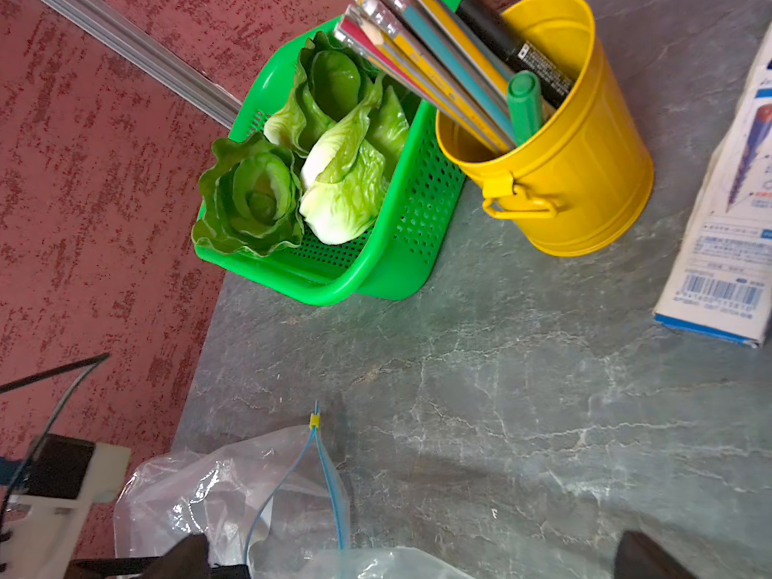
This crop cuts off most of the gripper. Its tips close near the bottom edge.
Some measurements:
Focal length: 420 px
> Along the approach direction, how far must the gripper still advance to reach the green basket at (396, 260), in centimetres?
Approx. 25.5 centimetres.
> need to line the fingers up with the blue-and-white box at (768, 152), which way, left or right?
Going by the photo, right.
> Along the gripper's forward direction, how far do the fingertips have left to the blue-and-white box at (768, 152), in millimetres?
Something like 173 millimetres.
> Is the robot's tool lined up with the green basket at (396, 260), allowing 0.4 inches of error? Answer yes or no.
no
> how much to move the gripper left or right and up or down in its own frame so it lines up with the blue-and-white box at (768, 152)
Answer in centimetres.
Go 18.9 centimetres to the right and 6.4 centimetres up.
